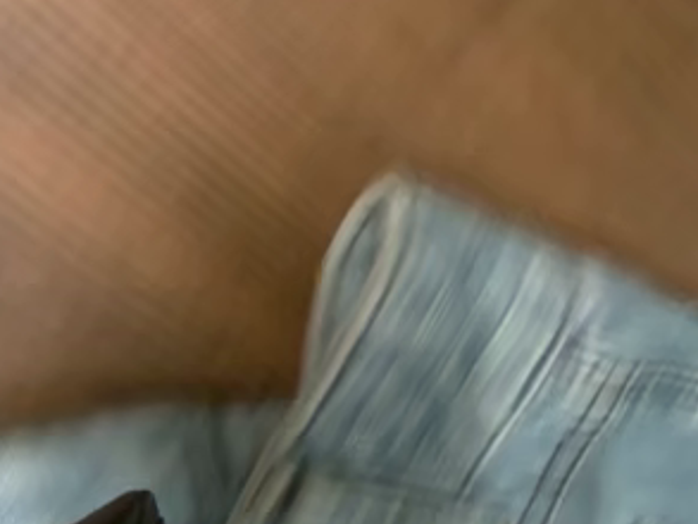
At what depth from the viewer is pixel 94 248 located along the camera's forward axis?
5.64 inches

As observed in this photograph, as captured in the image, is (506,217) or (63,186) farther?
(506,217)

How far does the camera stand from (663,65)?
181 mm

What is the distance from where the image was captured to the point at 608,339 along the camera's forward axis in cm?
18.5

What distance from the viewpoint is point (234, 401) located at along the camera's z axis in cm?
15.6

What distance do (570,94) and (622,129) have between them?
0.02 m

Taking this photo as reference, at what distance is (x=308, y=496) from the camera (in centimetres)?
16.3

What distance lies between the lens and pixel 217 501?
156 millimetres

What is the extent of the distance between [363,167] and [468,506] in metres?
0.08

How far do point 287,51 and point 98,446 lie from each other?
80 mm

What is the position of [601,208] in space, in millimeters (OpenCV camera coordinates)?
(61, -13, 180)

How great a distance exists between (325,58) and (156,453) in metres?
0.08

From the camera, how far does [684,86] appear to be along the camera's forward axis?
18.4 cm

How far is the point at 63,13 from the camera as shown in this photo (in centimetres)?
13.6

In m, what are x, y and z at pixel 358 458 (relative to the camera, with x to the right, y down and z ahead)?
(0.003, 0.041, 0.165)

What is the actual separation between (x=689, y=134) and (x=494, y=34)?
0.06m

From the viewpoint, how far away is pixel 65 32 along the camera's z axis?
13.7 cm

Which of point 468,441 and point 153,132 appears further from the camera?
point 468,441

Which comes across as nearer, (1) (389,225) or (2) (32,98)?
(2) (32,98)

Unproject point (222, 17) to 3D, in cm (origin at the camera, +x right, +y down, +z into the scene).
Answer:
(-2.2, -4.4, 14.5)

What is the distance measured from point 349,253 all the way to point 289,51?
4.1 cm
